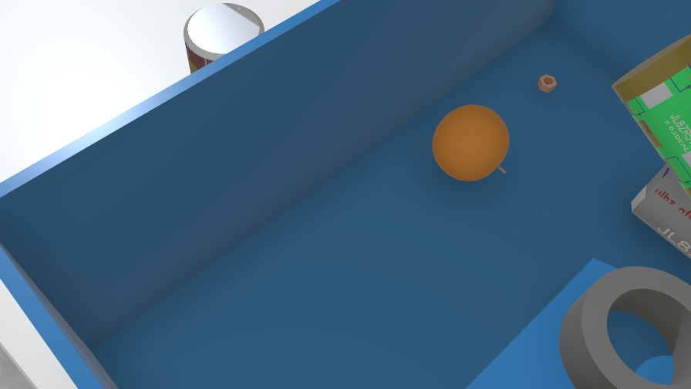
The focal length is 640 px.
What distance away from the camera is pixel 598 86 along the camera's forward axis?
0.686m

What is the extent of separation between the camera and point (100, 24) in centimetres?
68.2

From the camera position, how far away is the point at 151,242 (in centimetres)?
45.0

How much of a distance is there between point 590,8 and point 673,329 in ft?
1.132

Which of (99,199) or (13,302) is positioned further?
(13,302)

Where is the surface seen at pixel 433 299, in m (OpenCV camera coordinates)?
(0.075, 0.088, 0.543)

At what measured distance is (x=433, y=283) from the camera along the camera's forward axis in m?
0.550

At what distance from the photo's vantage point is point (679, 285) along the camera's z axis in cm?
51.3

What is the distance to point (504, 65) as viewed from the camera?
691 mm

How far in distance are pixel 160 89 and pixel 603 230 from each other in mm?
448

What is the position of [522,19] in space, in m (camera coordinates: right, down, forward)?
(0.186, -0.183, 0.673)

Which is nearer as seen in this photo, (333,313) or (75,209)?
(75,209)

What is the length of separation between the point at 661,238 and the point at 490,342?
0.660 ft

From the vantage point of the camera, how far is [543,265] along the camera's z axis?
568 millimetres

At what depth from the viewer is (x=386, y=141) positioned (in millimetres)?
626

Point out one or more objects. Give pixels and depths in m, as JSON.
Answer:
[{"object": "nut", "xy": [547, 80], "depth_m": 0.679}]

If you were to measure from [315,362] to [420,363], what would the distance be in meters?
0.084

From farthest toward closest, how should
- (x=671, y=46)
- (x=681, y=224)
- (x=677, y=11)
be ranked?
1. (x=677, y=11)
2. (x=681, y=224)
3. (x=671, y=46)
